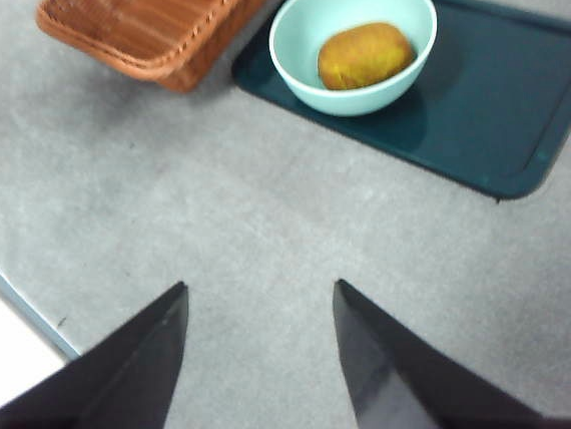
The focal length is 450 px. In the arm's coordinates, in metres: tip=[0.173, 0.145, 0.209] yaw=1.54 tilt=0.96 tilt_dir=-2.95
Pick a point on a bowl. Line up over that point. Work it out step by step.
Bowl: at (351, 99)
Going straight down, the gripper lands at: (346, 391)
Error right in the image ≈ 0.027 m
Error up in the image ≈ 0.181 m
Image right, in the arm's axes = (cos(yaw), sin(yaw)) = (cos(1.54), sin(1.54)) = (0.031, 1.000)
Image up, in the arm's axes = (-sin(yaw), cos(yaw)) = (-1.000, 0.031)
Move = error right × image right + error up × image up = 0.027 × (0.031, 1.000) + 0.181 × (-1.000, 0.031) = (-0.180, 0.033) m
Goal = tip + move = (0.173, 0.145) + (-0.180, 0.033) = (-0.007, 0.178) m
Length of the move = √((-0.180)² + 0.033²) = 0.183 m
Already lined up (within 0.02 m)? 0.183 ≥ 0.02, so no
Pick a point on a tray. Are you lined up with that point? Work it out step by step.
Tray: at (491, 118)
Going straight down, the gripper lands at: (346, 391)
Error right in the image ≈ 0.125 m
Error up in the image ≈ 0.180 m
Image right, in the arm's axes = (cos(yaw), sin(yaw)) = (cos(1.54), sin(1.54)) = (0.031, 1.000)
Image up, in the arm's axes = (-sin(yaw), cos(yaw)) = (-1.000, 0.031)
Move = error right × image right + error up × image up = 0.125 × (0.031, 1.000) + 0.180 × (-1.000, 0.031) = (-0.176, 0.131) m
Goal = tip + move = (0.173, 0.145) + (-0.176, 0.131) = (-0.003, 0.276) m
Length of the move = √((-0.176)² + 0.131²) = 0.219 m
Lined up (within 0.02 m)? 0.219 ≥ 0.02, so no
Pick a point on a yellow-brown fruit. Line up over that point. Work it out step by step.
Yellow-brown fruit: at (366, 55)
Going straight down, the gripper lands at: (346, 391)
Error right in the image ≈ 0.042 m
Error up in the image ≈ 0.219 m
Image right, in the arm's axes = (cos(yaw), sin(yaw)) = (cos(1.54), sin(1.54)) = (0.031, 1.000)
Image up, in the arm's axes = (-sin(yaw), cos(yaw)) = (-1.000, 0.031)
Move = error right × image right + error up × image up = 0.042 × (0.031, 1.000) + 0.219 × (-1.000, 0.031) = (-0.218, 0.049) m
Goal = tip + move = (0.173, 0.145) + (-0.218, 0.049) = (-0.045, 0.194) m
Length of the move = √((-0.218)² + 0.049²) = 0.223 m
Already lined up (within 0.02 m)? 0.223 ≥ 0.02, so no
